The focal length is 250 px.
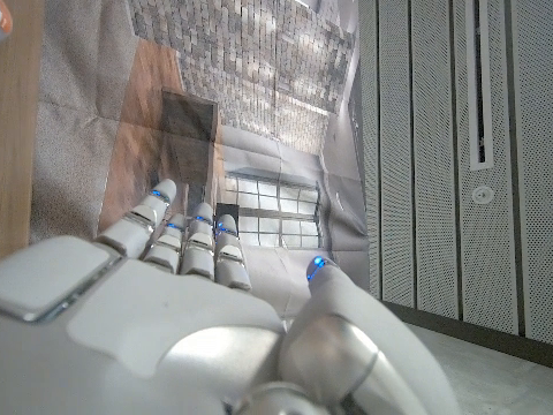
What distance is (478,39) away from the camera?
124.3cm

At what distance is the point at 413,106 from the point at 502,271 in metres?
0.82

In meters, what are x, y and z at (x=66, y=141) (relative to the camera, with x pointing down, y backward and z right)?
(-0.104, -0.397, -0.358)

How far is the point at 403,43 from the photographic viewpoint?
152.5cm

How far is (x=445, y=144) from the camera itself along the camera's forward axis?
1338 millimetres

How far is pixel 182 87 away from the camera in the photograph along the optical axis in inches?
20.49

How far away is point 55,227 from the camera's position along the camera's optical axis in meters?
0.37

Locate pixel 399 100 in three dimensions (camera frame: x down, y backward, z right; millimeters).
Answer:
(-546, -1525, 669)

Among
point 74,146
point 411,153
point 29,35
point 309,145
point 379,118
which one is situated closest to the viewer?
point 29,35

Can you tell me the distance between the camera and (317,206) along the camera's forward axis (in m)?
0.71

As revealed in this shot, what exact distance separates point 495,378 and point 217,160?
43.15 inches

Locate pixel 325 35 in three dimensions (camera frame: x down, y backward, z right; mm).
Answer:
(-478, -803, 141)

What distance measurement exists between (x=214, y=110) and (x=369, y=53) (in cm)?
148.9

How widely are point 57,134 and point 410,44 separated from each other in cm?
169.1

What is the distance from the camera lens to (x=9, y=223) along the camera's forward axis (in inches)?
11.10

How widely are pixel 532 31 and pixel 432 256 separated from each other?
89.7 centimetres

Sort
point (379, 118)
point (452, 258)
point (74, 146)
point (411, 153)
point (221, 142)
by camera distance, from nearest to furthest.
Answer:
point (74, 146), point (221, 142), point (452, 258), point (411, 153), point (379, 118)

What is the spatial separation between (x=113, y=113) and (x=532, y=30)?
1490 millimetres

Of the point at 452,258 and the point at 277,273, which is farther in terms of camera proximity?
the point at 452,258

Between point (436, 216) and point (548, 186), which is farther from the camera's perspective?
point (436, 216)

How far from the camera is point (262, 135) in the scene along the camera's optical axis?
2.062 ft

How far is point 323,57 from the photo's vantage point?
788mm

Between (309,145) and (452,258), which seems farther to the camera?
(452,258)
